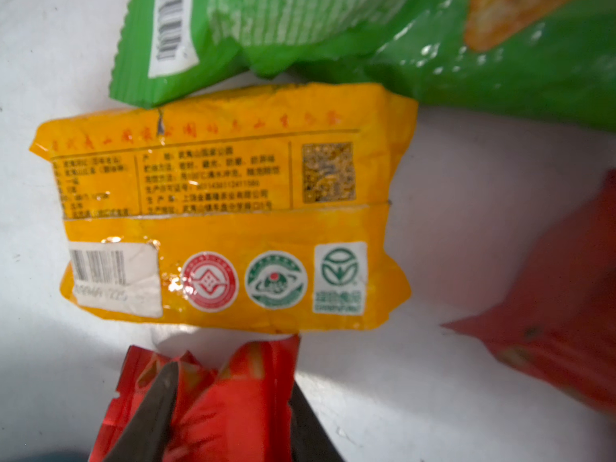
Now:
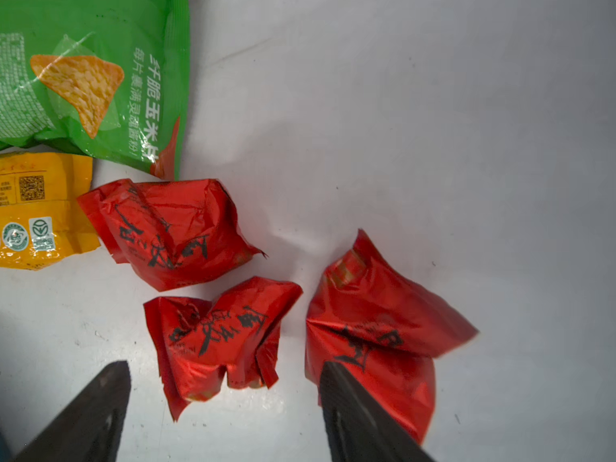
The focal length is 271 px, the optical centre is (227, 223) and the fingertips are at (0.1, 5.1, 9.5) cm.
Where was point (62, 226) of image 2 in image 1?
[380, 263]
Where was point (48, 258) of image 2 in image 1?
[339, 328]
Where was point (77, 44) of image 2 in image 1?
out of view
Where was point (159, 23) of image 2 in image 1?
out of view
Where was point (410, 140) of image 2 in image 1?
out of view
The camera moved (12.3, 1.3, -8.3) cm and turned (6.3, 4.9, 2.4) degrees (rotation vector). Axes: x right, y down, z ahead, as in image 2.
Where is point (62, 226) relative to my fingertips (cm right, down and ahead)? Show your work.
Match in image 1: (380, 263)
Lens distortion: small
Without the rotation = (380, 263) rotated by (-6.3, -4.9, -2.4) degrees = (356, 286)
Shift in x = 356 - 62 = 294 px
Pixels from centre = 356 - 227 = 129 px
Depth = (focal length · move right - pixels from centre · move ahead) / shift = (271 · 12.3 - 129 · (-8.3)) / 294 = (3333.3 - (-1070.7)) / 294 = 4404 / 294 = 15.0 cm
Right of the camera = (x - centre x) · depth / focal length = (62 - 227) · 15.0 / 271 = -9.1 cm
Down from the camera = (y - centre y) · depth / focal length = (226 - 223) · 15.0 / 271 = 0.2 cm
From the fingertips = (right, down, depth) - fingertips = (-9.1, 0.2, 15.0) - (0.1, 5.1, 9.5) = (-9.2, -4.9, 5.5) cm
Between the fingers? no
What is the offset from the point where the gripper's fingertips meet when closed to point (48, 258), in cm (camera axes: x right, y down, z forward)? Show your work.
Match in image 1: (339, 328)
Lens distortion: small
Without the rotation = (339, 328) rotated by (-6.3, -4.9, -2.4) degrees = (322, 355)
Shift in x = 322 - 48 = 274 px
Pixels from centre = 322 - 227 = 95 px
Depth = (focal length · move right - pixels from centre · move ahead) / shift = (271 · 12.3 - 95 · (-8.3)) / 274 = (3333.3 - (-788.5)) / 274 = 4121.8 / 274 = 15.0 cm
Right of the camera ≈ -10.0 cm
Down from the camera ≈ 1.8 cm
From the fingertips = (right, down, depth) - fingertips = (-10.0, 1.8, 15.0) - (0.1, 5.1, 9.5) = (-10.1, -3.3, 5.5) cm
Between the fingers? no
